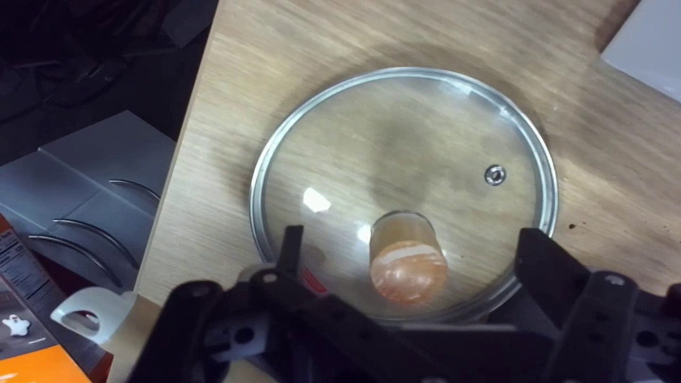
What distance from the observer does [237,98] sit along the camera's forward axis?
216 millimetres

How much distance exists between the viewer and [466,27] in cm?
19.6

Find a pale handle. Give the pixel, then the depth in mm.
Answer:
(114, 314), 163 mm

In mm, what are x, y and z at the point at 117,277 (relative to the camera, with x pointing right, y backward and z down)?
(-352, -616, 133)

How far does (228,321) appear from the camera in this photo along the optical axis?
109 millimetres

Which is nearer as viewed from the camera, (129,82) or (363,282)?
(363,282)

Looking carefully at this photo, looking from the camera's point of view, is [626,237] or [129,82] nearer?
[626,237]

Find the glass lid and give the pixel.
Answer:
[341,155]

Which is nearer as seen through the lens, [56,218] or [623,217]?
[623,217]

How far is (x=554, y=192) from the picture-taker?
0.227m

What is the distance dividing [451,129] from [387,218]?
6.2 centimetres

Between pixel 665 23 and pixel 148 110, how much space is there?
3.617ft

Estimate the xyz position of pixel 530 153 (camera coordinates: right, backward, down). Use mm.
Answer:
(107, -220, -22)

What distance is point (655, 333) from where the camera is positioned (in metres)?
0.112

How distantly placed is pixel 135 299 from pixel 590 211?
25.2 centimetres

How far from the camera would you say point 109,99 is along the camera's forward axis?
40.73 inches

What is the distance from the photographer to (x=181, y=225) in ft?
0.828

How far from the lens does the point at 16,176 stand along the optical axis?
0.641 m

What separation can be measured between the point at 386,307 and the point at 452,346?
185mm
